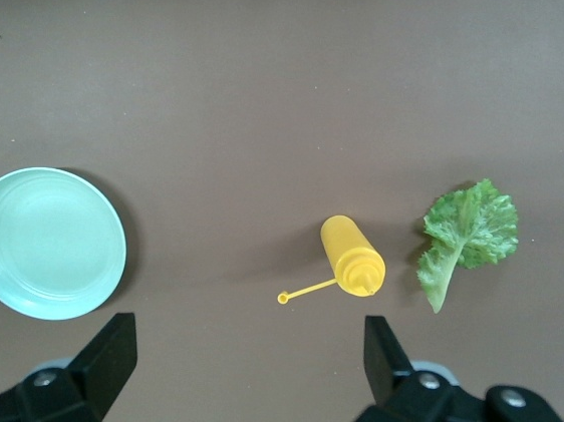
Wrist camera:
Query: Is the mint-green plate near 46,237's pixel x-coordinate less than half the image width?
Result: yes
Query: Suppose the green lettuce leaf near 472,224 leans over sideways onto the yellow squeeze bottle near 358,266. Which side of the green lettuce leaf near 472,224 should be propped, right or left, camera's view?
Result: left
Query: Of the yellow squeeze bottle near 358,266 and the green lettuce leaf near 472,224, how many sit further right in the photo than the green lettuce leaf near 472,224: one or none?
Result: none
